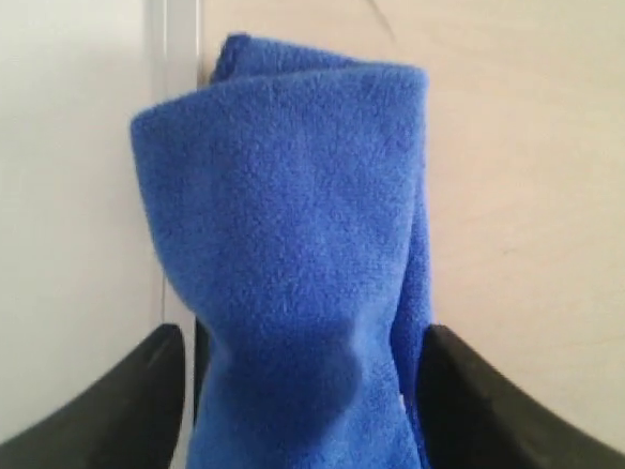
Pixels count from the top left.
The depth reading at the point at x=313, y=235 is 13.4 centimetres.
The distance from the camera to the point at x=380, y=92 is 13.9 centimetres.
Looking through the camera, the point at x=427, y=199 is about 17.7 centimetres away.
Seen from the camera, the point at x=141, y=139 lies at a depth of 14.0 centimetres.
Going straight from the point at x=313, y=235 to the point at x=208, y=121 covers 4.0 centimetres.
